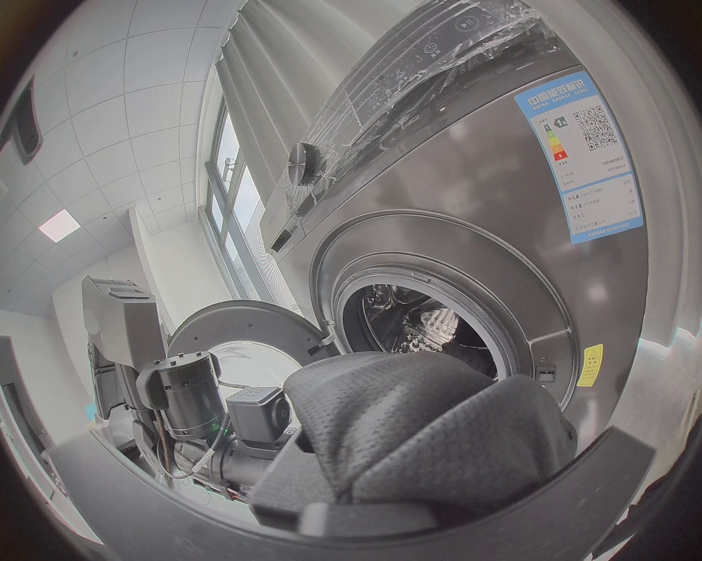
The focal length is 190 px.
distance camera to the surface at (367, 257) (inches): 9.8
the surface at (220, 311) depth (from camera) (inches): 13.4
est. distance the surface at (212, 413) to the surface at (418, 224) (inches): 9.5
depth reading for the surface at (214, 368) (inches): 5.5
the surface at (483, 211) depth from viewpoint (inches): 4.8
